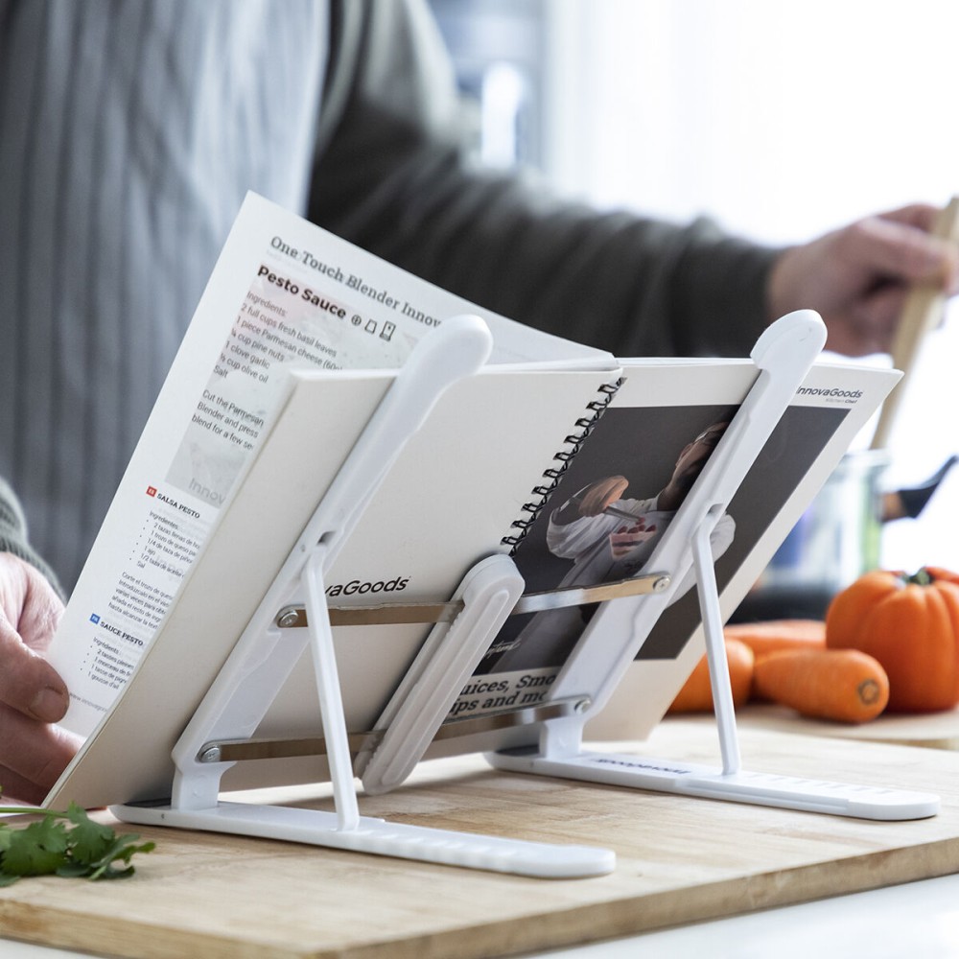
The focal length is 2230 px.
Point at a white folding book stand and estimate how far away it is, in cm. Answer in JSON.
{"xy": [470, 640], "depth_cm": 99.8}
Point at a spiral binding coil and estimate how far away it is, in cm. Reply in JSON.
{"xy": [563, 462], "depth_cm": 97.0}
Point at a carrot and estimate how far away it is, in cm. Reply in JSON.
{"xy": [824, 683], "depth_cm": 138.2}
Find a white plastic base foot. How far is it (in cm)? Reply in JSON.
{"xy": [383, 837], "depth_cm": 91.2}
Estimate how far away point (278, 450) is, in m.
0.880
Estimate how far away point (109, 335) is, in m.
1.691
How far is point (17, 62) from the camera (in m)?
1.669
